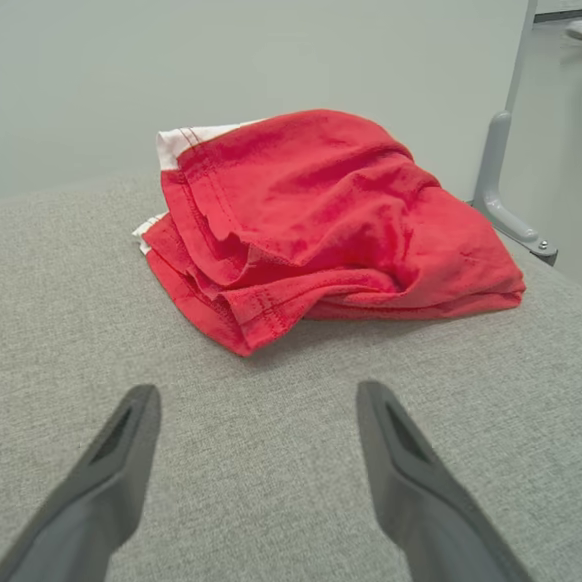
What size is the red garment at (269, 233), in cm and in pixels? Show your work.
Actual size ≈ 18.3 cm
Opposite edges: (147, 256), (457, 199)
Apparent size = √((457 - 147)² + (256 - 199)²) = 315 px
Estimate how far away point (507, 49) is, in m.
0.79
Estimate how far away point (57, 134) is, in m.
0.67
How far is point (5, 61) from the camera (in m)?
0.60
